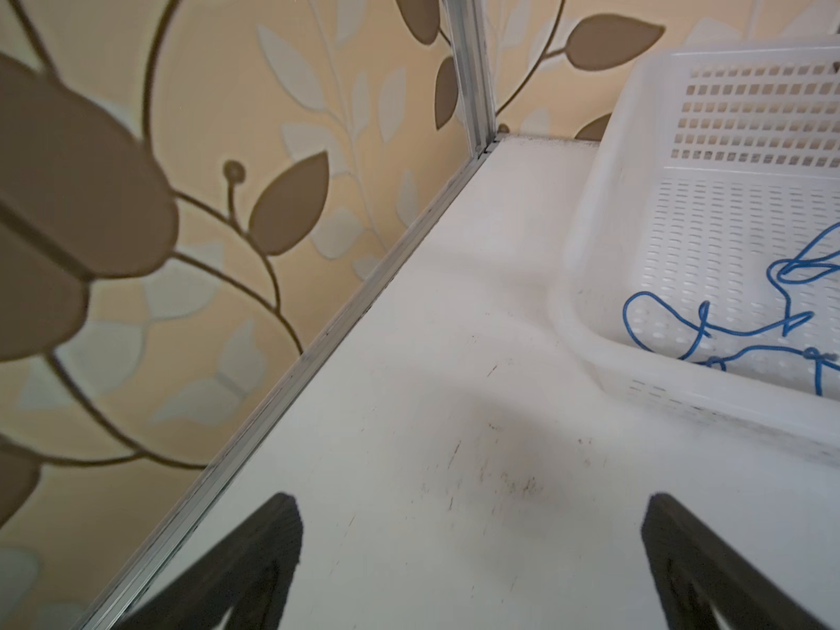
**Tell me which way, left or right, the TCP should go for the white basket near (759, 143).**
right

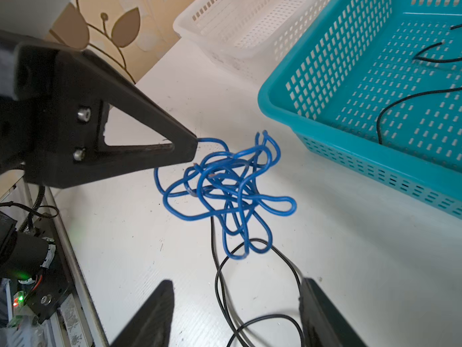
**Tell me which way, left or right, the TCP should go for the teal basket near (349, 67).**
right

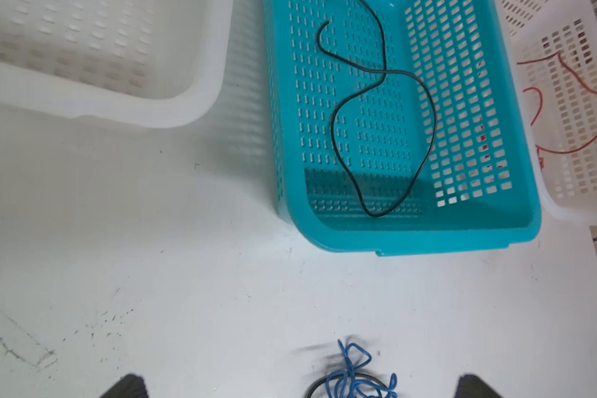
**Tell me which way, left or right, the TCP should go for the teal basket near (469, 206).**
right

